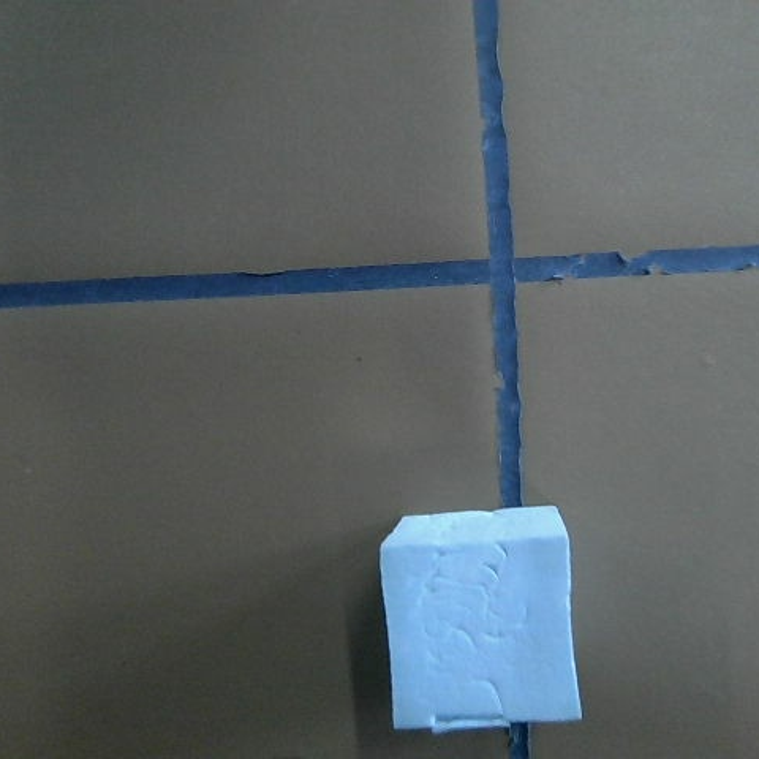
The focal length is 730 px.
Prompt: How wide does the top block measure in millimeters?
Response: 57 mm

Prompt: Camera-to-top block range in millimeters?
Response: 230 mm

